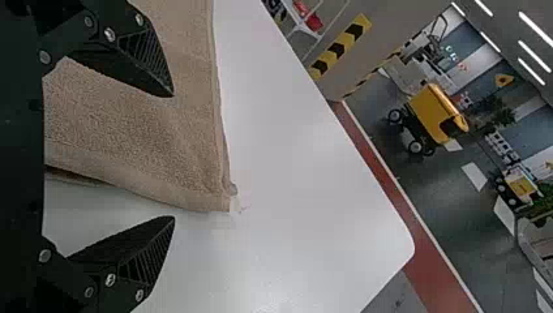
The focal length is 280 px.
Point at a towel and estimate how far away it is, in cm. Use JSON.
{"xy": [137, 140], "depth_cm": 22.8}
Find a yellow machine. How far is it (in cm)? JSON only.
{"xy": [431, 118], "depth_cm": 362.5}
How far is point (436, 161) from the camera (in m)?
4.593
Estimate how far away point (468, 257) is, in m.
2.987
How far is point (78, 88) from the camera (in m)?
0.220
